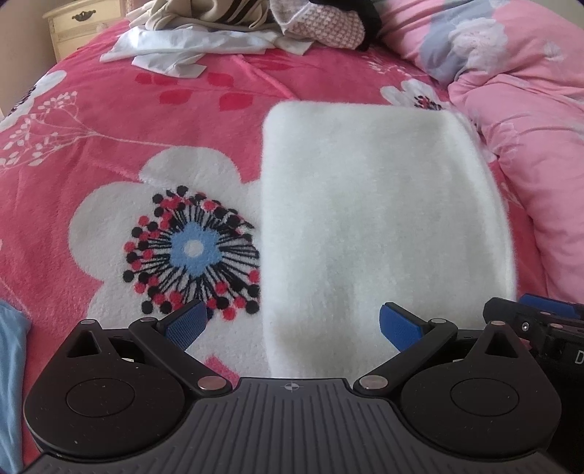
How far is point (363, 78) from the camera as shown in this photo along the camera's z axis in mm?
411

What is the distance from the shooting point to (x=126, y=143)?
24.8 cm

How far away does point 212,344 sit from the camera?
0.182 m

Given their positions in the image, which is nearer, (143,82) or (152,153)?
(152,153)

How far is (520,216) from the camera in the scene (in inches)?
11.75

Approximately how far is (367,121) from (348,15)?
0.387 metres

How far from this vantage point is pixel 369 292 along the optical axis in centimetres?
16.6

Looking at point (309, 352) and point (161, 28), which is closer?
point (309, 352)

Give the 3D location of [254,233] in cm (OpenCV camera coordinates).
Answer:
(-3.1, -0.6, 22.2)

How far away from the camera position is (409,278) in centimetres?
16.7

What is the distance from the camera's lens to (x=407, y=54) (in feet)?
1.541

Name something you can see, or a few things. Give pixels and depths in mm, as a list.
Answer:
- white fleece garment [379,218]: 182 mm
- pink flowered blanket [109,120]: 261 mm

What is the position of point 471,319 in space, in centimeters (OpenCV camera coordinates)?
(12.5, 5.6, 15.7)

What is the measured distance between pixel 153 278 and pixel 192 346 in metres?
0.062

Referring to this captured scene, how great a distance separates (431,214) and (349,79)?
329 millimetres

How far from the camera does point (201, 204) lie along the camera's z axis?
222mm

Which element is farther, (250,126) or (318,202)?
(250,126)

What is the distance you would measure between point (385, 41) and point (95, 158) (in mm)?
641
